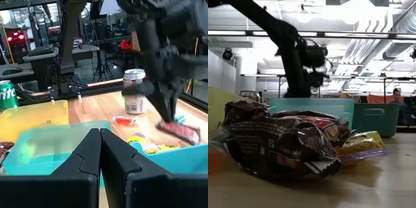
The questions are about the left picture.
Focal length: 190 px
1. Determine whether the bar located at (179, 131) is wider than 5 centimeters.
no
